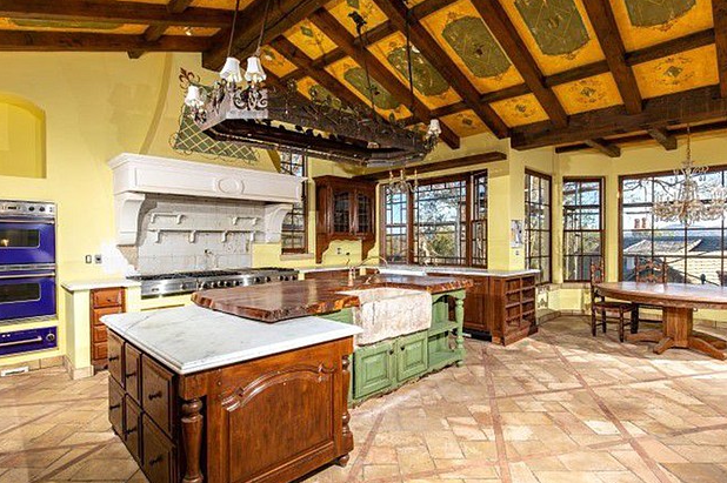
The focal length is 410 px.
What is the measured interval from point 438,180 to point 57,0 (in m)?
5.24

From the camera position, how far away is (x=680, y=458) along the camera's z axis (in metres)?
2.66

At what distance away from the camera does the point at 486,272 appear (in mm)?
5791

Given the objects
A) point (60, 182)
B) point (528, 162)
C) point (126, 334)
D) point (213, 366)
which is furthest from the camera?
point (528, 162)

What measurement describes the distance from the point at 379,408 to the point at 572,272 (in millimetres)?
5565

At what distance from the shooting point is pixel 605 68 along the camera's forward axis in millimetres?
4447

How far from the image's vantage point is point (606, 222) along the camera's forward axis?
7.45m

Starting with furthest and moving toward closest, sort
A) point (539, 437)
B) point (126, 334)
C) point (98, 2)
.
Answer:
1. point (98, 2)
2. point (539, 437)
3. point (126, 334)

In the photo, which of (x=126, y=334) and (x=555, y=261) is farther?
(x=555, y=261)

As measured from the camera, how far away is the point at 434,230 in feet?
22.7

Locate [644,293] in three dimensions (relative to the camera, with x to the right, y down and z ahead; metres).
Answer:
(3.34, 0.62, 4.98)

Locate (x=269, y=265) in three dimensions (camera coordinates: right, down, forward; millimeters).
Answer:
(-1467, 370, 6390)

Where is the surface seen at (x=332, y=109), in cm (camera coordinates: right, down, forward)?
(-22, -92, 288)

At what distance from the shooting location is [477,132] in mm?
6263

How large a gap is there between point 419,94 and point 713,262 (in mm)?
5381

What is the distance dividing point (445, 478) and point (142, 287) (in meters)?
3.62

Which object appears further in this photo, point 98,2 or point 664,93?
point 664,93

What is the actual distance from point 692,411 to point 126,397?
4162 mm

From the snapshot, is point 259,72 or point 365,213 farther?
point 365,213

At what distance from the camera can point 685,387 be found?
3919 mm

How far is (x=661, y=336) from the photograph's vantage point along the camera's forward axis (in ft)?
17.5

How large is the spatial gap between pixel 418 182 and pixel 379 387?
440cm

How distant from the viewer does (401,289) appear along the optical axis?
382cm
